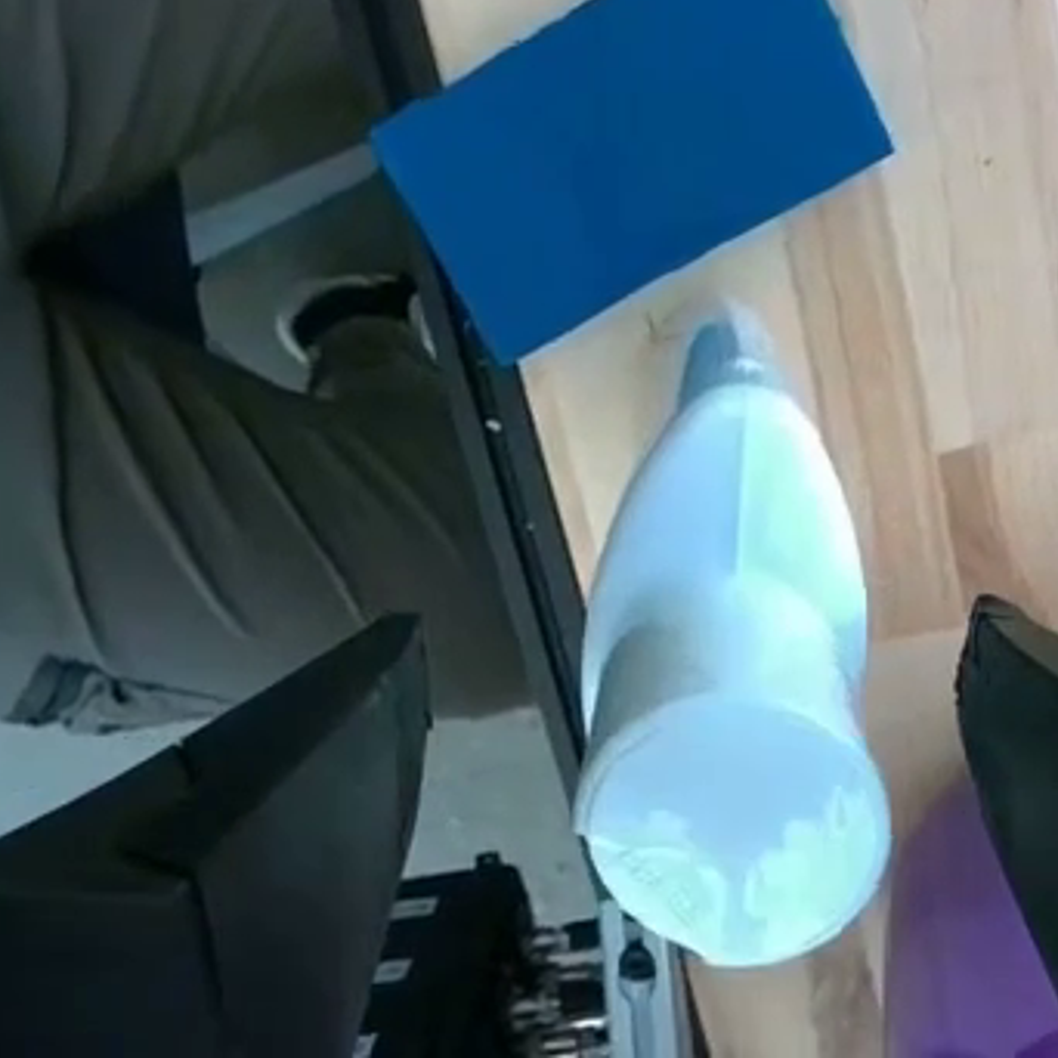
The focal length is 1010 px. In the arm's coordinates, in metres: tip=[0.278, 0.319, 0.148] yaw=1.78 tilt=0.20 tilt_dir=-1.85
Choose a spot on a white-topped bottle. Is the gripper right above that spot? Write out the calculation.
White-topped bottle: at (731, 663)
Spot straight below the gripper: (711, 668)
Gap right in the picture ~ 0.003 m
Gap up in the picture ~ 0.010 m
Picture right, in the arm's axes = (cos(yaw), sin(yaw)) = (cos(1.78), sin(1.78)) = (-0.208, 0.978)
Picture up, in the arm's axes = (-sin(yaw), cos(yaw)) = (-0.978, -0.208)
Move = gap right * picture right + gap up * picture up = 0.003 * (-0.208, 0.978) + 0.010 * (-0.978, -0.208) = (-0.010, 0.001) m
Target = tip + move = (0.278, 0.319) + (-0.010, 0.001) = (0.268, 0.320) m
Length of the move = sqrt((-0.010)**2 + 0.001**2) = 0.010 m
Lined up (within 0.02 m)? 0.010 < 0.02, so yes
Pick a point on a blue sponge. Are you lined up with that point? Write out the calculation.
Blue sponge: at (632, 140)
Spot straight below the gripper: (711, 668)
Gap right in the picture ~ -0.032 m
Gap up in the picture ~ 0.065 m
Picture right, in the arm's axes = (cos(yaw), sin(yaw)) = (cos(1.78), sin(1.78)) = (-0.208, 0.978)
Picture up, in the arm's axes = (-sin(yaw), cos(yaw)) = (-0.978, -0.208)
Move = gap right * picture right + gap up * picture up = -0.032 * (-0.208, 0.978) + 0.065 * (-0.978, -0.208) = (-0.057, -0.045) m
Target = tip + move = (0.278, 0.319) + (-0.057, -0.045) = (0.221, 0.274) m
Length of the move = sqrt((-0.057)**2 + (-0.045)**2) = 0.073 m
Lined up (within 0.02 m)? 0.073 >= 0.02, so no
